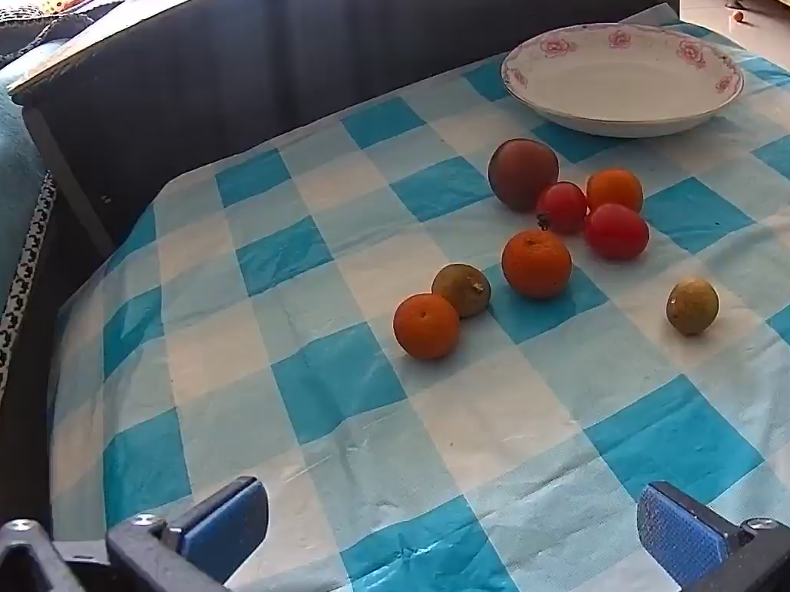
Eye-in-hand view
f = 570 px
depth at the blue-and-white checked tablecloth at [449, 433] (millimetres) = 242
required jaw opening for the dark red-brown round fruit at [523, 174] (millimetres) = 37
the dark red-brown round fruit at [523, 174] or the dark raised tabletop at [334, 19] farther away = dark raised tabletop
